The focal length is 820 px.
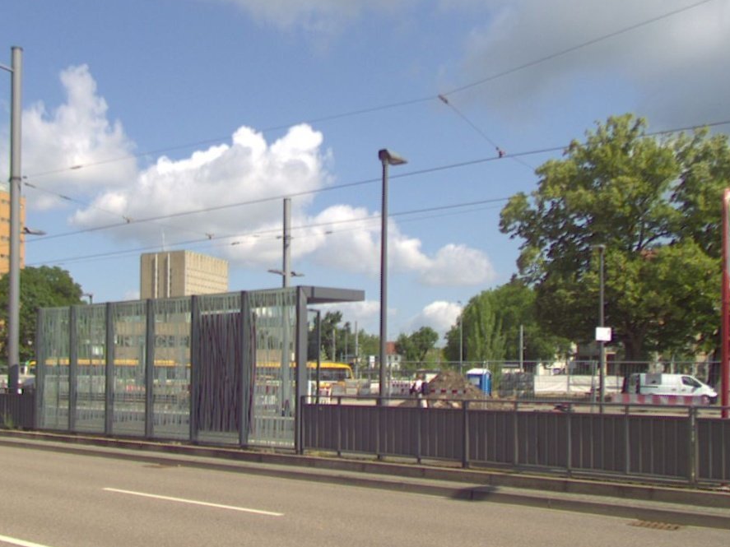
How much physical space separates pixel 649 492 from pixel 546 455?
1.32 m

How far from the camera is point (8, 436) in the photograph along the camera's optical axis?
56.5 feet

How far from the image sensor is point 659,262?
6146 cm

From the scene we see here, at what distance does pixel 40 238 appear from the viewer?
19.0 metres

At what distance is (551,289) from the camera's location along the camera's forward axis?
64787 millimetres

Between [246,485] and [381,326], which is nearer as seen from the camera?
[246,485]

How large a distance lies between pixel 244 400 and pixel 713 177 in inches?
2246

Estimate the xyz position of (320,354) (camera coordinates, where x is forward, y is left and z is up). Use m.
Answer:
(13.69, 0.75, -1.31)

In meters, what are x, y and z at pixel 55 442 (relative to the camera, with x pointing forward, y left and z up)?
(16.34, 6.50, -3.42)

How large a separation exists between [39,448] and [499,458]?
31.8 ft

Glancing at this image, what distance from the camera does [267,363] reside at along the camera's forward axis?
533 inches

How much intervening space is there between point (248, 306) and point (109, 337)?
147 inches

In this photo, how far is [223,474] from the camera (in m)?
13.1

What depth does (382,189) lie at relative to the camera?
12.9m

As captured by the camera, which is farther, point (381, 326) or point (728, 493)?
point (381, 326)

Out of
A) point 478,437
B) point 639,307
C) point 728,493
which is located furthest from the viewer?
point 639,307

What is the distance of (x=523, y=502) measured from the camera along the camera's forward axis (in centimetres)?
1039

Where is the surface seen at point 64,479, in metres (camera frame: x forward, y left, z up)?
(11.60, 4.49, -2.98)

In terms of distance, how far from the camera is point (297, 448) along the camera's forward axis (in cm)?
1296

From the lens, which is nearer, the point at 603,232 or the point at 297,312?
the point at 297,312

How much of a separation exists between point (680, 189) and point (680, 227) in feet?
14.4

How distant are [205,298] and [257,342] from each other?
59.6 inches

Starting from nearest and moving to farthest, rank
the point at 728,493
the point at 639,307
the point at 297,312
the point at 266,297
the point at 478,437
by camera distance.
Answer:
the point at 728,493
the point at 478,437
the point at 297,312
the point at 266,297
the point at 639,307
